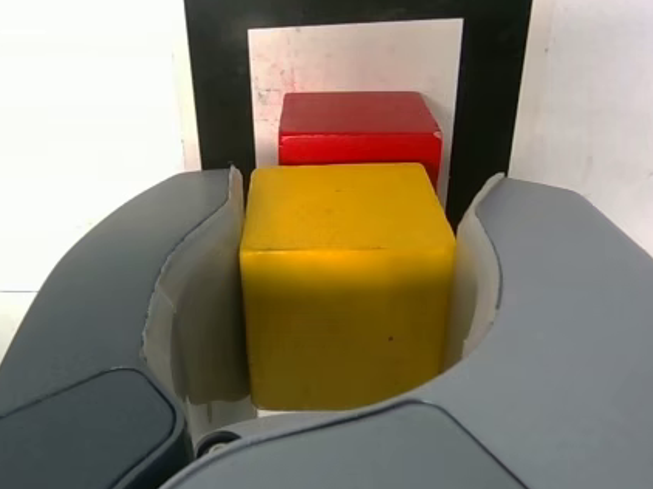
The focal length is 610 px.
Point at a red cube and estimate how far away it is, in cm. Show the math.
Pixel: (330, 126)
Edges: (282, 118), (441, 141)
Span in pixels = sqrt((441 - 282)^2 + (141 - 118)^2) = 161 px
Actual span: about 4.1 cm
Depth = focal length * actual span / span in pixels = 610 * 4.1 / 161 = 15.5 cm
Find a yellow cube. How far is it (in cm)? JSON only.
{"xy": [347, 249], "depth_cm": 10.7}
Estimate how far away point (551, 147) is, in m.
0.18
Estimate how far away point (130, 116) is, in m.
0.19
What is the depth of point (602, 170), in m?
0.19
